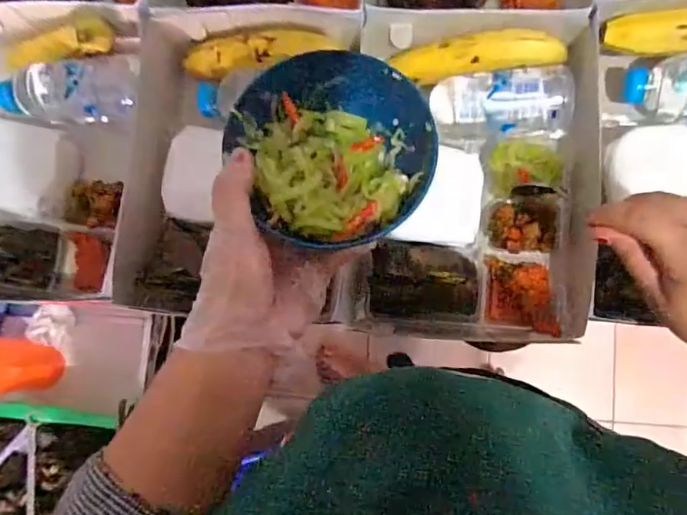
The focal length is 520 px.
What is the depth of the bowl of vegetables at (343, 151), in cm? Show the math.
Edge pixels: (222, 150), (438, 150)
True size ≈ 15.2 cm
Size in the image = 438 - 222 = 216 px
Distance from the camera = focal length * true size / size in the image = 520 * 15.2 / 216 = 36.6 cm
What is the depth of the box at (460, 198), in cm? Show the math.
Edge pixels: (472, 10), (472, 343)
True size ≈ 30.8 cm
Size in the image = 343 - 10 = 333 px
Distance from the camera = focal length * true size / size in the image = 520 * 30.8 / 333 = 48.1 cm
